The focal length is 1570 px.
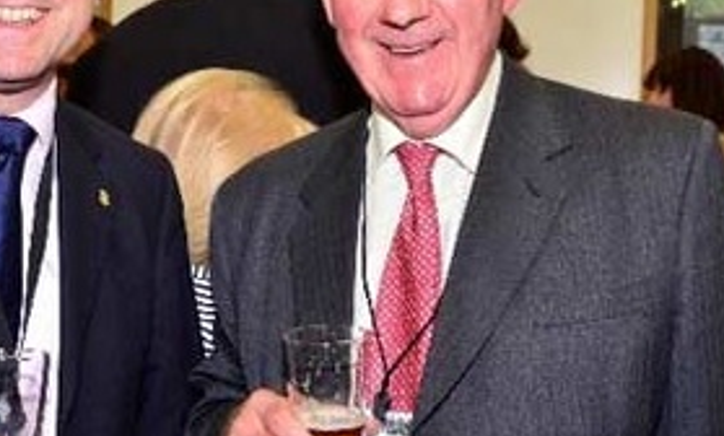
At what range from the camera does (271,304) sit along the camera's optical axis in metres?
1.75

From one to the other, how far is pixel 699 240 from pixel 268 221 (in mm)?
473

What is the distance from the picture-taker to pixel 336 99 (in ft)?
10.3

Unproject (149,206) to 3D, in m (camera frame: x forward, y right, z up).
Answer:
(1.78, -0.24, 0.01)

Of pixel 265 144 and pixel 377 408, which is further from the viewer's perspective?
pixel 265 144

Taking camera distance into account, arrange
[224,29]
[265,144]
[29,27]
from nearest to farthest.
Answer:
1. [29,27]
2. [265,144]
3. [224,29]

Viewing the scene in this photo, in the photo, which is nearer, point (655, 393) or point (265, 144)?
point (655, 393)

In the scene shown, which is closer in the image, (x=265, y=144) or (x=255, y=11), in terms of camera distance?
(x=265, y=144)

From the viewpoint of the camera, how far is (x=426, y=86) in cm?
168

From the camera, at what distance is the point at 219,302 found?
1821 mm

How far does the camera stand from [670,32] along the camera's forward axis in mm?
6097

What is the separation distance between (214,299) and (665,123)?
547 millimetres

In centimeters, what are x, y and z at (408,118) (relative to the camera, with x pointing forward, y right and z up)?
(172, 5, 11)

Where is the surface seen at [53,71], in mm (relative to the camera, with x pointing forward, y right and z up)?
(1634, -324, 155)

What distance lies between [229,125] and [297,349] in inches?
26.0

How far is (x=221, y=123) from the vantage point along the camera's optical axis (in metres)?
2.12

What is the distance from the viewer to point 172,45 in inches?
122

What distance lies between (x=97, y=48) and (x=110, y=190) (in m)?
1.60

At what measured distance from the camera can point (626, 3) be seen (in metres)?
5.85

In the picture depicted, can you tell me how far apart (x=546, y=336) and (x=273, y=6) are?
5.45ft

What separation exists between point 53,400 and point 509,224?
1.66 ft

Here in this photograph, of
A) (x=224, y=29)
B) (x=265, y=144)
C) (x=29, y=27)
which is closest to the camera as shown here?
(x=29, y=27)

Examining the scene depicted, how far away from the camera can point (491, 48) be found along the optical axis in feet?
5.71
